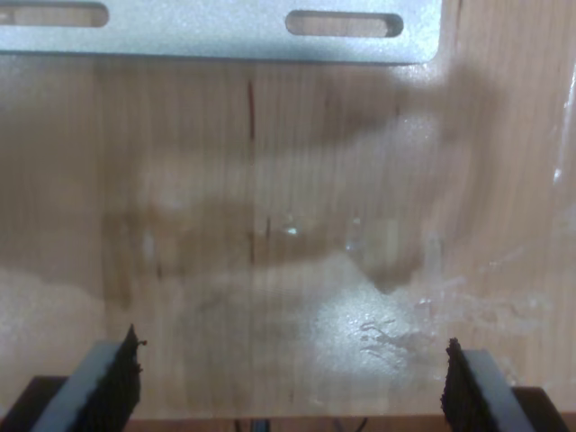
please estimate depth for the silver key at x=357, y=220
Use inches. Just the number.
can't see any silver key

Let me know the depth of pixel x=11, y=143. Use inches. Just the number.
5.9

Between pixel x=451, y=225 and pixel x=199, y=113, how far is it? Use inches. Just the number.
3.2

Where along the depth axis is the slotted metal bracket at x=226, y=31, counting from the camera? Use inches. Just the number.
5.6

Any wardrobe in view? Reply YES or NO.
NO

